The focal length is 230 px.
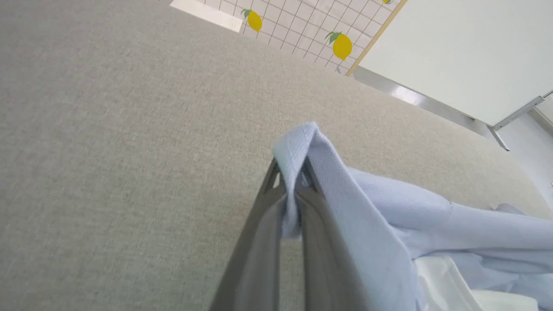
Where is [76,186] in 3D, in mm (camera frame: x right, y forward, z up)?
(-137, 155, -21)

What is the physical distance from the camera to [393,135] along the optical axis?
0.34 meters

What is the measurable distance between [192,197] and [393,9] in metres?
0.87

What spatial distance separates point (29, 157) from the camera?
153 mm

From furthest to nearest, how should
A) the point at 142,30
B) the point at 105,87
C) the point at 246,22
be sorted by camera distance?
the point at 246,22 > the point at 142,30 > the point at 105,87

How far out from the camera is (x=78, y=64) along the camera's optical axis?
206 millimetres

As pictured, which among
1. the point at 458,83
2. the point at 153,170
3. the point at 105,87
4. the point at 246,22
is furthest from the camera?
the point at 458,83

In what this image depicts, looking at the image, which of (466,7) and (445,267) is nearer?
(445,267)

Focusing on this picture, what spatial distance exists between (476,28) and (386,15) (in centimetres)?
49.9

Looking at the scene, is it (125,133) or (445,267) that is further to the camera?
(445,267)

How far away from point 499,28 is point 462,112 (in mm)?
530

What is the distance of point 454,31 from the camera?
0.90 metres

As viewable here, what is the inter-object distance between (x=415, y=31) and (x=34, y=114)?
3.892ft

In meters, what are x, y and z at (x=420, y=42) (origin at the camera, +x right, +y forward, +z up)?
(0.640, 0.949, 0.503)

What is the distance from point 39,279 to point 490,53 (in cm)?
150.7

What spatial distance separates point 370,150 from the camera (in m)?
0.29

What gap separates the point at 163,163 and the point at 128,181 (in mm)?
28

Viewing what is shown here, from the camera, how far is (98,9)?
0.26 metres

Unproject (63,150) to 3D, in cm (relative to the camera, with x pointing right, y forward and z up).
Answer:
(-15.5, 16.3, 0.4)

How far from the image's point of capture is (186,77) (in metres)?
0.24

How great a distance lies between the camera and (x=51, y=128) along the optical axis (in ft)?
0.55

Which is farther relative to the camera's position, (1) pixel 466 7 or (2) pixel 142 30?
(1) pixel 466 7

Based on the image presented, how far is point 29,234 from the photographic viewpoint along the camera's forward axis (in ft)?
0.44
